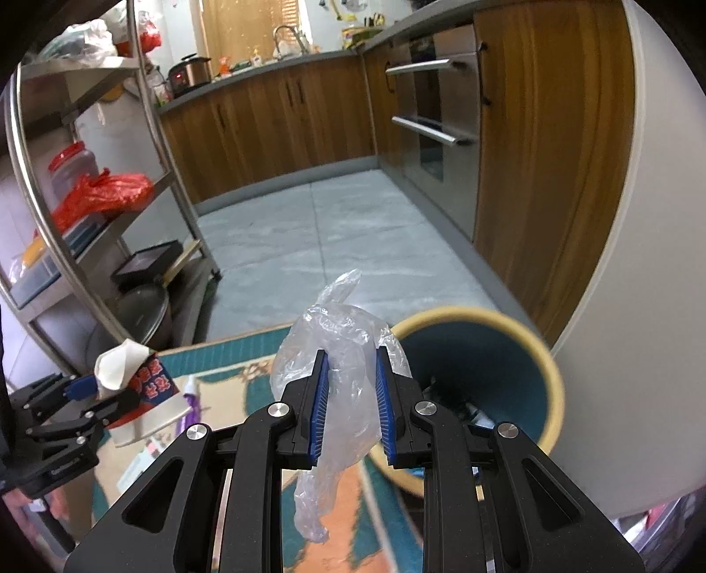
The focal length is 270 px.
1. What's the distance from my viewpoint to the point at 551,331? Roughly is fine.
44 cm
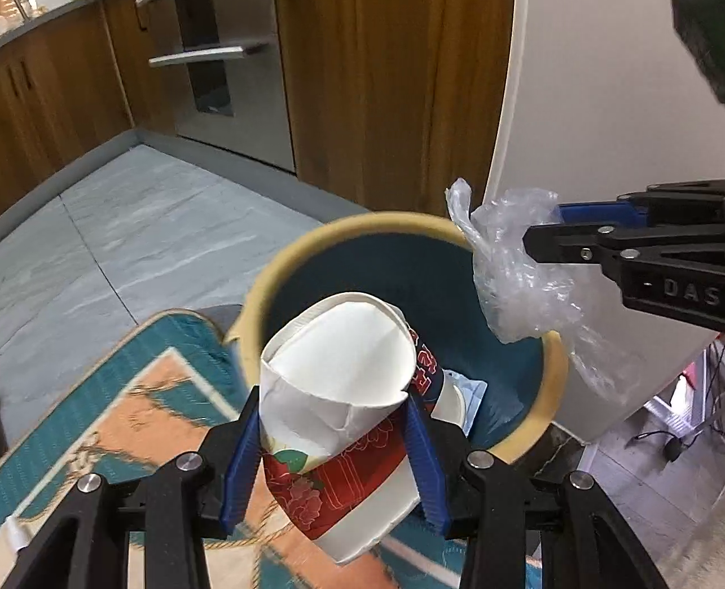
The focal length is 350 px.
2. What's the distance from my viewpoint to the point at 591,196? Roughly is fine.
26 cm
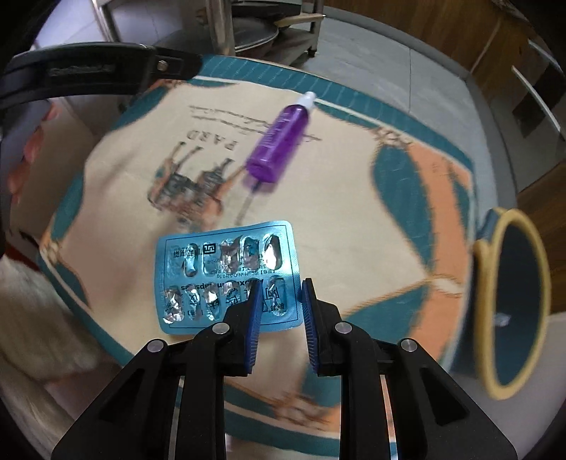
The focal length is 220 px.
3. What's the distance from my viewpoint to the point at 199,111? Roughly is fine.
22 cm
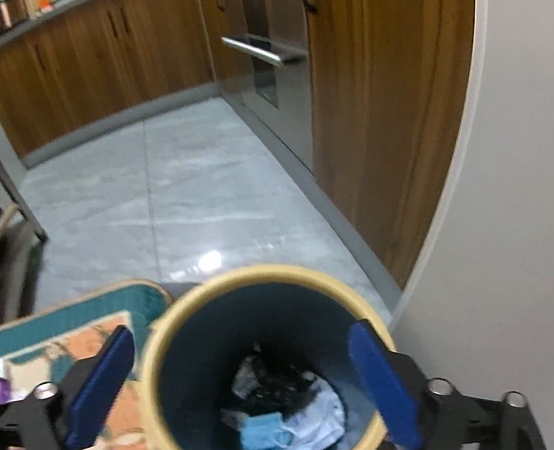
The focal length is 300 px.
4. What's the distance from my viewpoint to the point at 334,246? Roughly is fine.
72 cm
